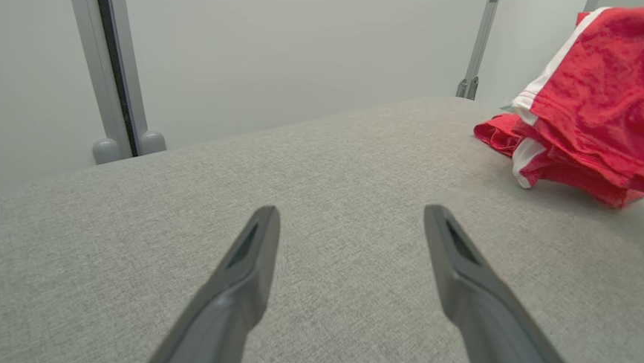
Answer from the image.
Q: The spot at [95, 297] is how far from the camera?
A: 20.3 cm
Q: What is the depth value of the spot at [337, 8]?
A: 76.8 cm
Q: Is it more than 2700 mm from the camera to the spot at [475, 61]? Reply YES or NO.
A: NO
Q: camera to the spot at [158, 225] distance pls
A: 25.8 cm
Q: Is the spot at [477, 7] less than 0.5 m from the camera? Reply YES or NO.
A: NO
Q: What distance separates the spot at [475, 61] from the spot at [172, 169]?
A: 110.6 cm
